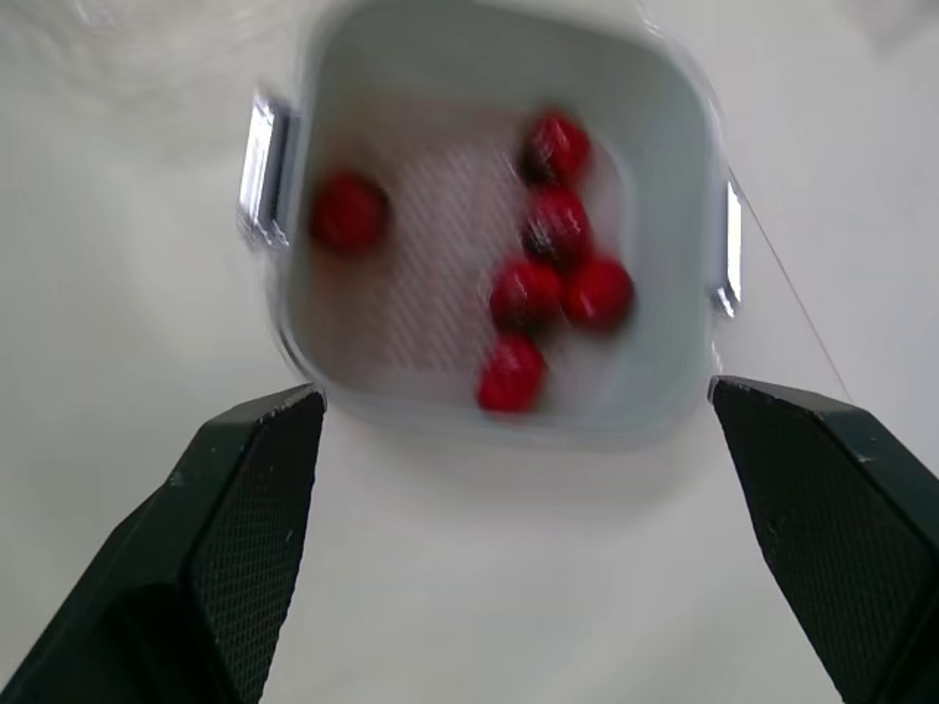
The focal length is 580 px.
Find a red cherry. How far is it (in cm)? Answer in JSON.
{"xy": [514, 373], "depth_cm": 22.7}
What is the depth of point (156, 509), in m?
0.061
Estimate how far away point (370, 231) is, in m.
0.223
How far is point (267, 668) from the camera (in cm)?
7.3
